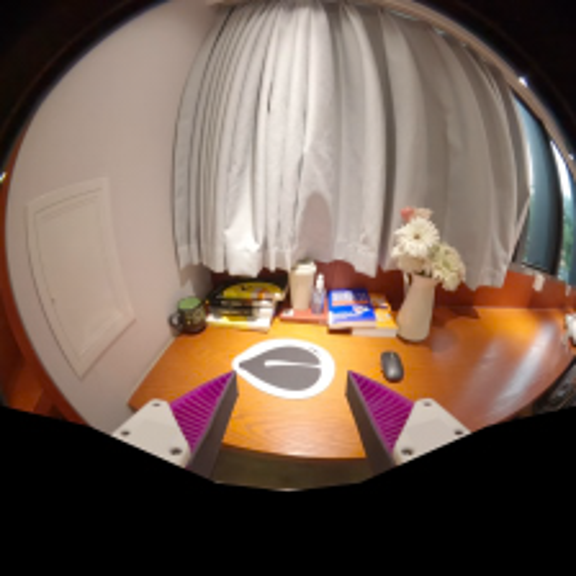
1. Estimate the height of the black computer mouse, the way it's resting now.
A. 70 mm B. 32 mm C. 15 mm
B.
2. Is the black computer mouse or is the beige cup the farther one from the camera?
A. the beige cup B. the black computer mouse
A.
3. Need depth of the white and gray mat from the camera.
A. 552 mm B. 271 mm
A.
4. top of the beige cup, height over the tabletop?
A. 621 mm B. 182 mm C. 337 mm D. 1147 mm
B.
